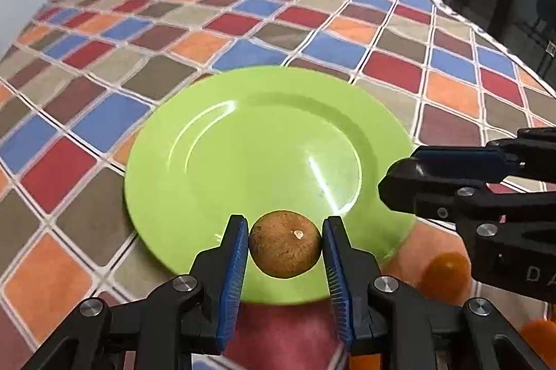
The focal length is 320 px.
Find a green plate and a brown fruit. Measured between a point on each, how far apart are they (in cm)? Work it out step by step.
Green plate: pixel (237, 124), depth ≈ 26.9 cm
Brown fruit: pixel (284, 243), depth ≈ 11.2 cm
Offset in the image plane ≈ 6.7 cm
Depth offset = 26.9 − 11.2 = 15.7 cm
Straight-line distance = √(offset in the image plane² + depth offset²) = √(6.7² + 15.7²) = 17.1 cm
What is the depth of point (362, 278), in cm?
8.3
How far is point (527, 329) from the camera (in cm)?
14.4
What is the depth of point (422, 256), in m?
0.195
